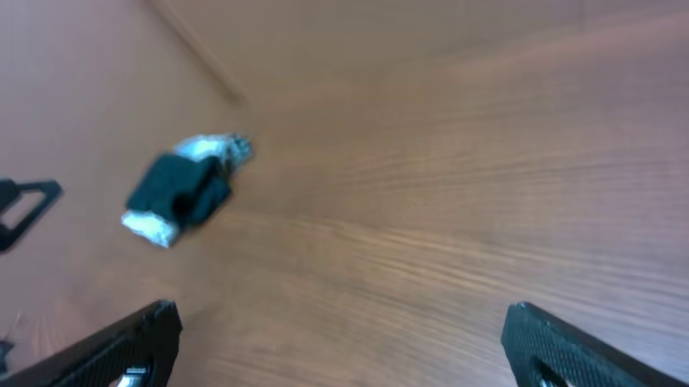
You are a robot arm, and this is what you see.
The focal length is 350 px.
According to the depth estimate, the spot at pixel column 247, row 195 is twenty-six inches from the camera.
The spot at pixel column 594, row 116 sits fifteen inches from the camera.
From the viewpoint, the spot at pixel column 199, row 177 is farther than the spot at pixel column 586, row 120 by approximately twelve inches.
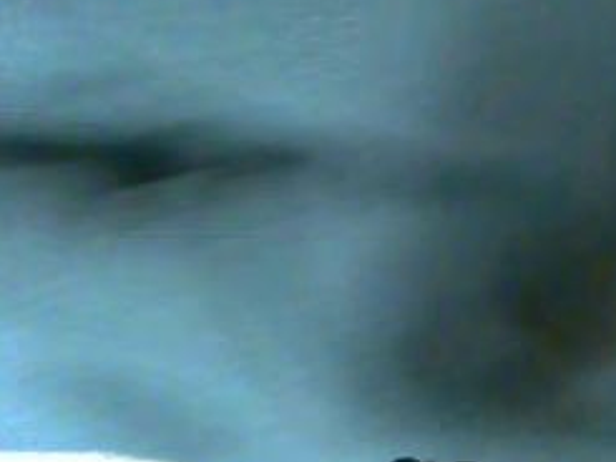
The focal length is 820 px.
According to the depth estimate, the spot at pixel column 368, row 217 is six inches from the camera.
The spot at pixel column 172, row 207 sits seven inches from the camera.
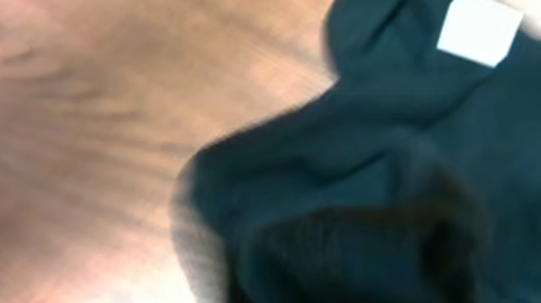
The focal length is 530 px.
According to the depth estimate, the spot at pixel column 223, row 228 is thirteen inches from the camera.
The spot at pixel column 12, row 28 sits sixteen inches from the camera.
